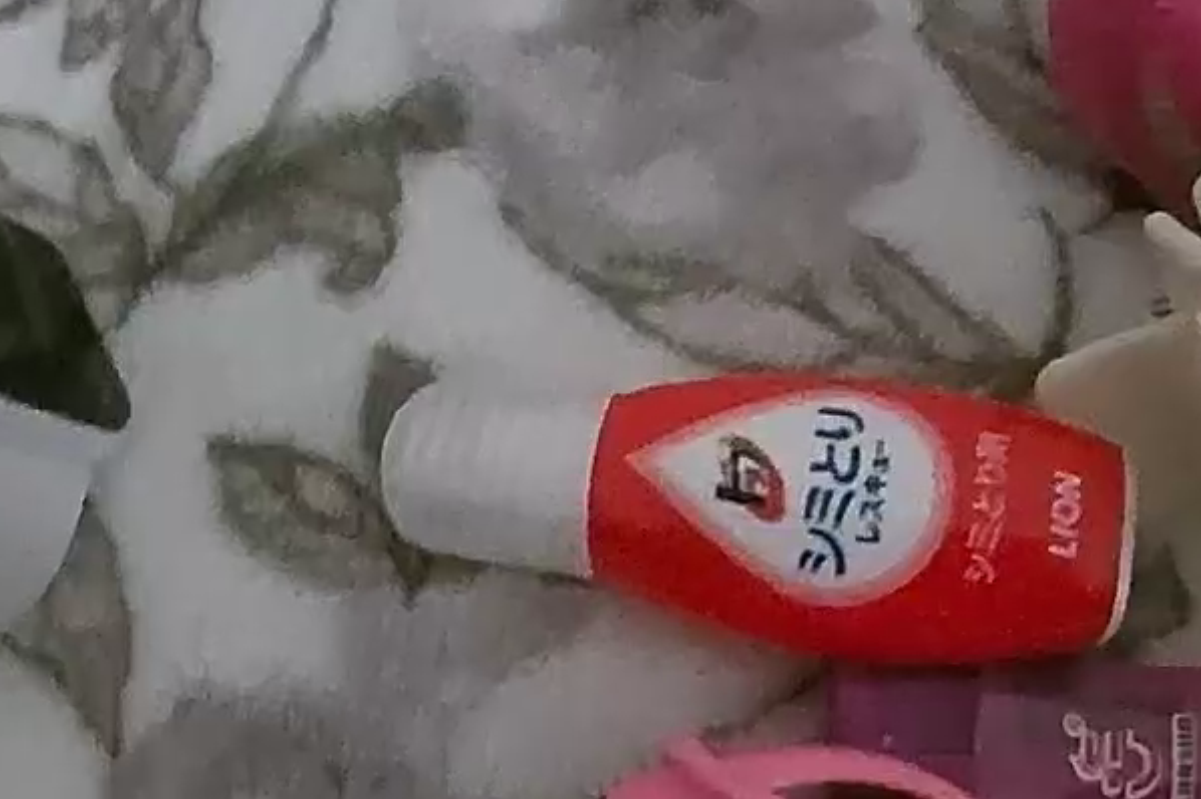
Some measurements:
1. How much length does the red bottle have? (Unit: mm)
75mm
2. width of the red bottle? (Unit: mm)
25mm
